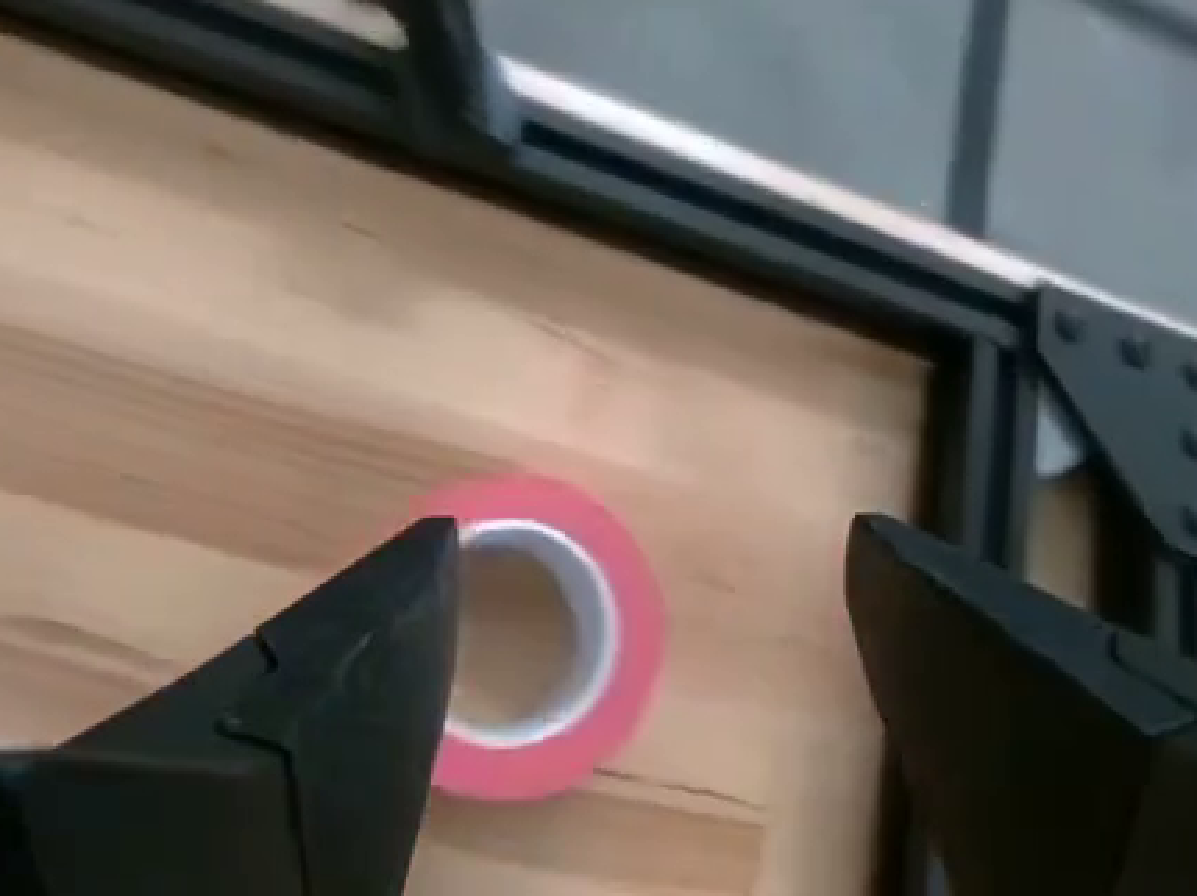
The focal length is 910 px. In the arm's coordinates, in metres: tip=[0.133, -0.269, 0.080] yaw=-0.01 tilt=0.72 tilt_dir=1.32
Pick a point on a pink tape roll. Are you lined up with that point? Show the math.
Pink tape roll: at (527, 644)
Going straight down, the gripper lands at: (544, 621)
Error right in the image ≈ -0.004 m
Error up in the image ≈ -0.005 m
Image right, in the arm's axes = (cos(yaw), sin(yaw)) = (cos(-0.01), sin(-0.01)) = (1.000, -0.010)
Image up, in the arm's axes = (-sin(yaw), cos(yaw)) = (0.010, 1.000)
Move = error right × image right + error up × image up = -0.004 × (1.000, -0.010) + (-0.005) × (0.010, 1.000) = (-0.004, -0.005) m
Goal = tip + move = (0.133, -0.269) + (-0.004, -0.005) = (0.129, -0.274) m
Distance to move = √((-0.004)² + (-0.005)²) = 0.006 m
Lined up (within 0.02 m)? 0.006 < 0.02, so yes
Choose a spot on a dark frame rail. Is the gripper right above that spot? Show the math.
Dark frame rail: at (733, 187)
Going straight down, the gripper lands at: (544, 621)
Error right in the image ≈ 0.040 m
Error up in the image ≈ 0.100 m
Image right, in the arm's axes = (cos(yaw), sin(yaw)) = (cos(-0.01), sin(-0.01)) = (1.000, -0.010)
Image up, in the arm's axes = (-sin(yaw), cos(yaw)) = (0.010, 1.000)
Move = error right × image right + error up × image up = 0.040 × (1.000, -0.010) + 0.100 × (0.010, 1.000) = (0.041, 0.100) m
Goal = tip + move = (0.133, -0.269) + (0.041, 0.100) = (0.174, -0.169) m
Distance to move = √(0.041² + 0.100²) = 0.108 m
Lined up (within 0.02 m)? 0.108 ≥ 0.02, so no
